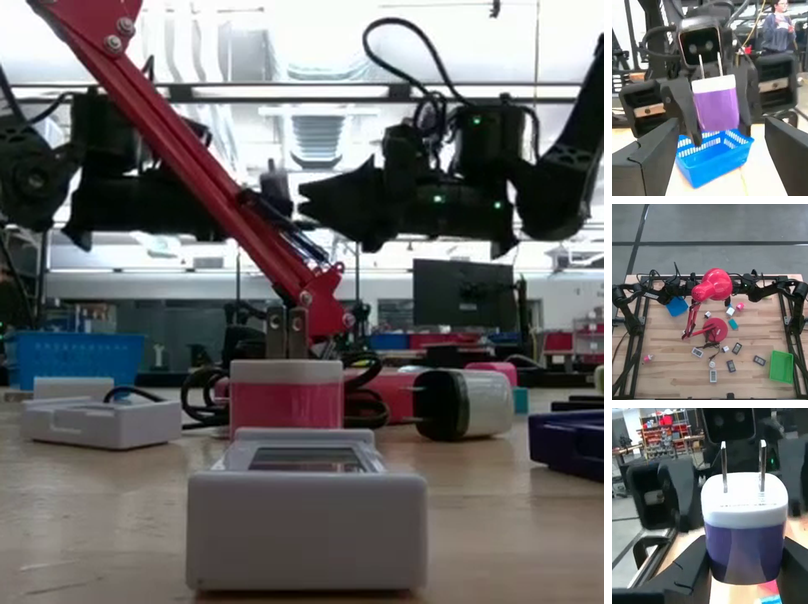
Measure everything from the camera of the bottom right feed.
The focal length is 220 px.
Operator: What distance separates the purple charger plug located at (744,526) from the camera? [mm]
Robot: Roughly 73 millimeters.
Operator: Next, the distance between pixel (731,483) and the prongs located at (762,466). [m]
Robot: Straight line: 0.013 meters.
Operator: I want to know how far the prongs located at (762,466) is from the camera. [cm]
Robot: The depth is 7.7 centimeters.
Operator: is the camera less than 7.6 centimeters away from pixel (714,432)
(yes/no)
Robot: No.
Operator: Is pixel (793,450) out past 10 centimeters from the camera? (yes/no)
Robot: Yes.
